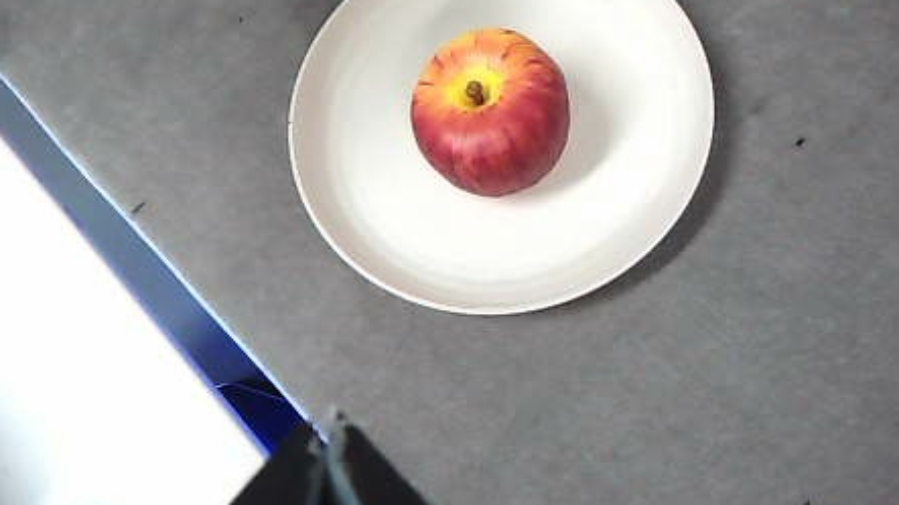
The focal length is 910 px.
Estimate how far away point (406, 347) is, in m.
0.442
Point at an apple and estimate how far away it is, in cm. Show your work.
Position in the image: (492, 110)
Edges: (431, 61), (554, 164)
Size in pixels = sqrt((554 - 431)^2 + (164 - 61)^2) = 160 px
Physical size ≈ 7.2 cm
Distance from the camera = focal length * physical size / size in pixels = 910 * 7.2 / 160 = 41.0 cm
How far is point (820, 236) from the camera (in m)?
0.413
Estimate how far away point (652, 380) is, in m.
0.413
